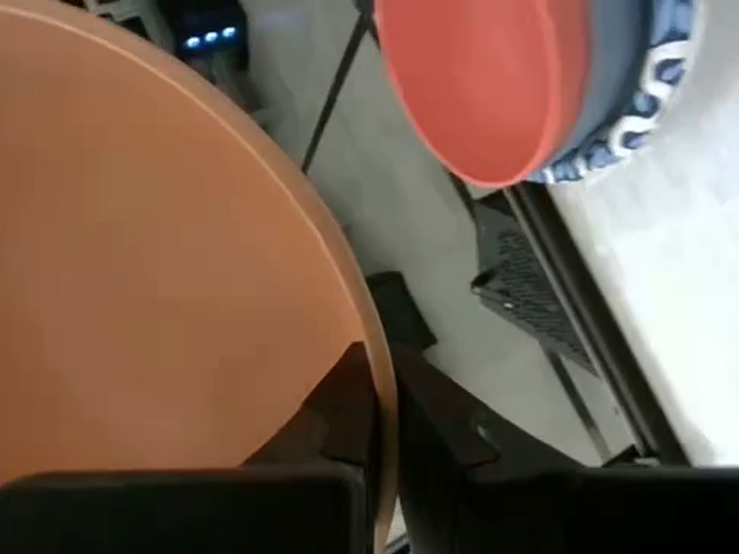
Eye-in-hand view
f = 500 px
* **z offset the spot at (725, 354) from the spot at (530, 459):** 272 mm
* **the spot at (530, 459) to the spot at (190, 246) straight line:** 90 mm
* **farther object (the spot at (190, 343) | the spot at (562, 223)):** The spot at (562, 223)
